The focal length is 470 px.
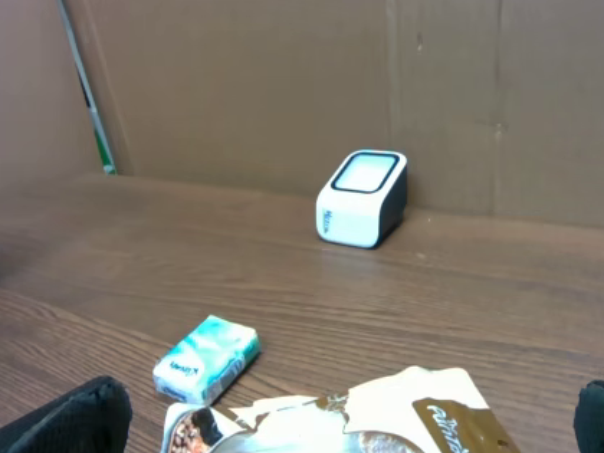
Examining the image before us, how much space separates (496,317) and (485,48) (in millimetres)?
328

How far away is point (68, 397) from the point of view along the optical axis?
8.5 cm

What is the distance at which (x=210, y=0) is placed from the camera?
75.2cm

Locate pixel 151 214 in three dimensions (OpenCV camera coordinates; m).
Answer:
(-0.238, -0.018, 0.781)

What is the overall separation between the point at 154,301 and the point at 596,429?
49.3cm

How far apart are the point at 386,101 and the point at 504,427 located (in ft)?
1.515

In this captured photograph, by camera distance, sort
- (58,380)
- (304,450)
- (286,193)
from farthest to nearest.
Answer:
(286,193), (58,380), (304,450)

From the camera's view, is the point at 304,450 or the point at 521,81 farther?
the point at 521,81

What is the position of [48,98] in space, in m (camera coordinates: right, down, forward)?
(-0.527, -0.268, 1.041)

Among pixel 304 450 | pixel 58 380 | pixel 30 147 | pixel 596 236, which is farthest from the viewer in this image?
pixel 30 147

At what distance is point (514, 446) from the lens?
28.3cm

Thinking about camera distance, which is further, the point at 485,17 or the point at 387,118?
the point at 387,118

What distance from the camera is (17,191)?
1003mm

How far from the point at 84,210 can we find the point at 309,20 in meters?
0.500

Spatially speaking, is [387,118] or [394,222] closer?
[394,222]

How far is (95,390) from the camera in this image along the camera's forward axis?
0.089m

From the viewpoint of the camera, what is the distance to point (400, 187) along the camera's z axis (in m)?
0.595

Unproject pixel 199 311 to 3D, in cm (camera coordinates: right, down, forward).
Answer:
(-10.3, 8.7, 49.2)

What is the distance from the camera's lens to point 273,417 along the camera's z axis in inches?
12.31

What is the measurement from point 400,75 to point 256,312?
365mm

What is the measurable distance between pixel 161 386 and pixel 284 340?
10.9 cm

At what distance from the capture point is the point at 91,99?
1.037 m

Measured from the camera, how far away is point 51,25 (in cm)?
102.0
